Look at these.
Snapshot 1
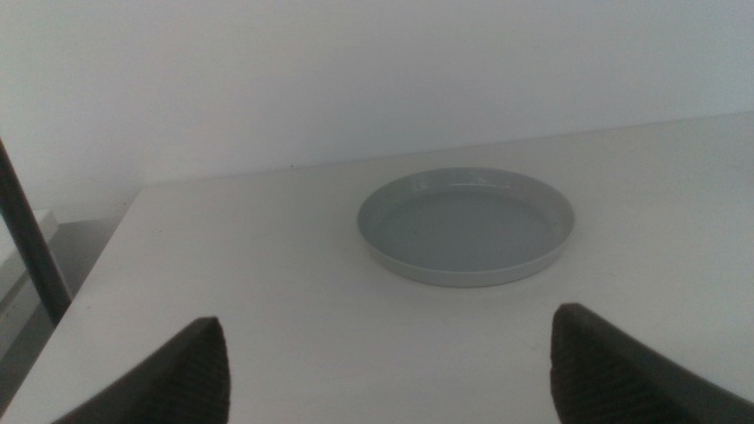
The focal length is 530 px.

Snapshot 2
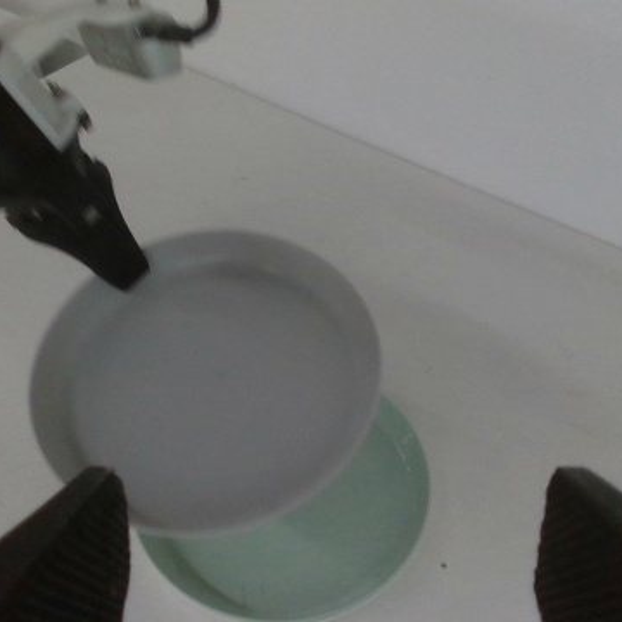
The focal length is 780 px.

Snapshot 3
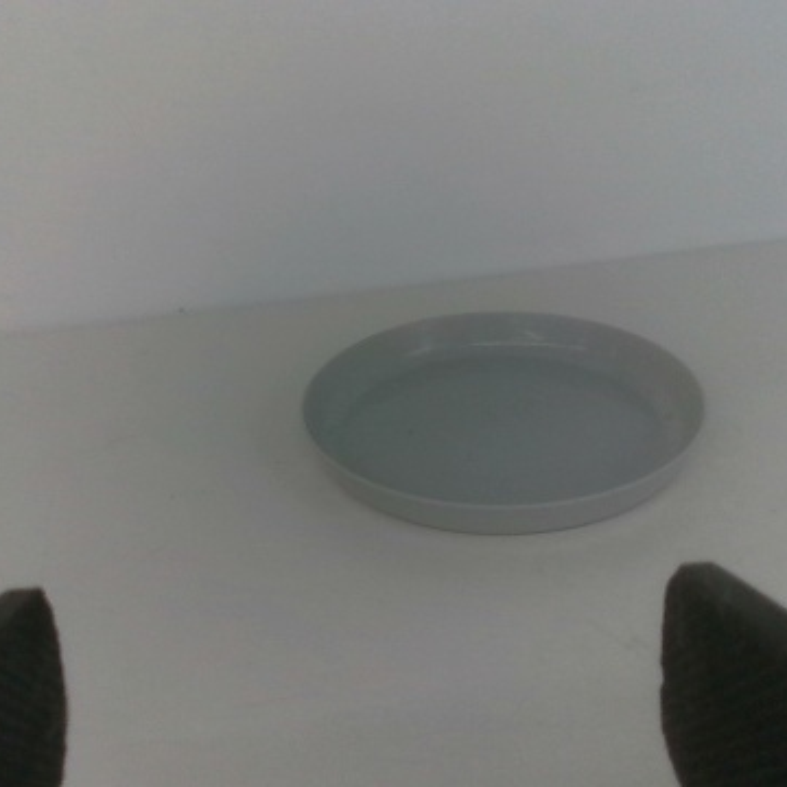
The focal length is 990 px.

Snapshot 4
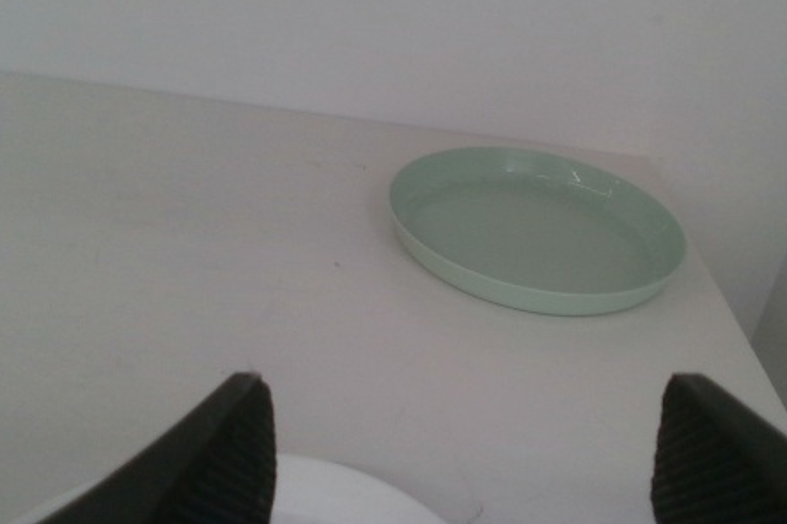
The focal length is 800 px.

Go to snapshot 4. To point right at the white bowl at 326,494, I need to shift 4.5cm to the left and 13.1cm down.
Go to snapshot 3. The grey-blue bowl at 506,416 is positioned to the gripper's right.
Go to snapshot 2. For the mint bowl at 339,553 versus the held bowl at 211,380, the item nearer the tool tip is the held bowl.
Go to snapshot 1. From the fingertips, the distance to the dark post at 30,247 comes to 38.5cm.
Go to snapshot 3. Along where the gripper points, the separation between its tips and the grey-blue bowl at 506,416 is 35.5cm.
